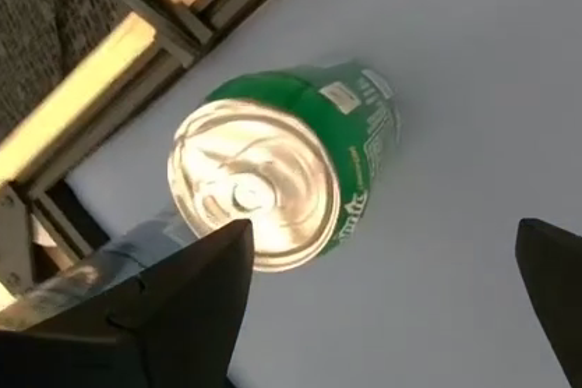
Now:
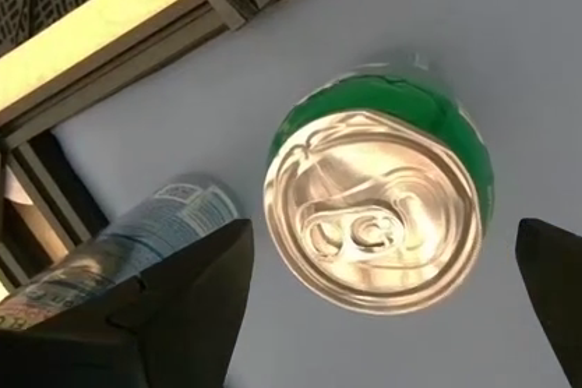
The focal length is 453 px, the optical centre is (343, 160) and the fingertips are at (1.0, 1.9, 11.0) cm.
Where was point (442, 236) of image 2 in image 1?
[310, 194]
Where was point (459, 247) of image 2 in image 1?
[328, 203]
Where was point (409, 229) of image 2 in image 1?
[279, 191]
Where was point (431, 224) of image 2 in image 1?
[299, 184]
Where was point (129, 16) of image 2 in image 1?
[111, 73]
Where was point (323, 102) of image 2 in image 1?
[208, 99]
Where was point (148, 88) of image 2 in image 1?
[133, 130]
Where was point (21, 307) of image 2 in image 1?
[24, 311]
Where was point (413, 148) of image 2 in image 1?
[270, 122]
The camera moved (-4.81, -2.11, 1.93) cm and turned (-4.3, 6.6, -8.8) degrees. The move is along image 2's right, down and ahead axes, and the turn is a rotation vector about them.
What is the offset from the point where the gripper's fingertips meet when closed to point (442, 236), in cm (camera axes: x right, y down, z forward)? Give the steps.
Same point in image 1: (310, 194)
Lens distortion: small
Corrected for the turn = (310, 194) rotated by (4.3, -6.6, 8.8) degrees = (255, 151)
Parallax in x = 255 − 442 = -187 px
Pixels from centre = 255 − 343 = -88 px
Depth = (focal length × move right − pixels from centre × move ahead) ÷ parallax = (453 × (-4.81) − (-88) × 1.93) ÷ (-187) = (-2178.93 − (-169.84)) ÷ (-187) = -2009.09 ÷ (-187) = 10.7 cm
Right of the camera = (x − centre x) × depth ÷ focal length = (442 − 343) × 10.7 ÷ 453 = 2.3 cm
Down from the camera = (y − centre y) × depth ÷ focal length = (236 − 160) × 10.7 ÷ 453 = 1.8 cm
Offset = (right, down, depth) − fingertips = (2.3, 1.8, 10.7) − (1.0, 1.9, 11.0) = (1.3, -0.1, -0.3) cm
Between the fingers? yes
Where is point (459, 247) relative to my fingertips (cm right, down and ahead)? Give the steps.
Same point in image 1: (328, 203)
Lens distortion: small
Corrected for the turn = (328, 203) rotated by (4.3, -6.6, 8.8) degrees = (272, 162)
Parallax in x = 272 − 459 = -187 px
Pixels from centre = 272 − 343 = -71 px
Depth = (focal length × move right − pixels from centre × move ahead) ÷ parallax = (453 × (-4.81) − (-71) × 1.93) ÷ (-187) = (-2178.93 − (-137.03)) ÷ (-187) = -2041.9 ÷ (-187) = 10.9 cm
Right of the camera = (x − centre x) × depth ÷ focal length = (459 − 343) × 10.9 ÷ 453 = 2.8 cm
Down from the camera = (y − centre y) × depth ÷ focal length = (247 − 160) × 10.9 ÷ 453 = 2.1 cm
Offset = (right, down, depth) − fingertips = (2.8, 2.1, 10.9) − (1.0, 1.9, 11.0) = (1.8, 0.2, -0.1) cm
Between the fingers? yes
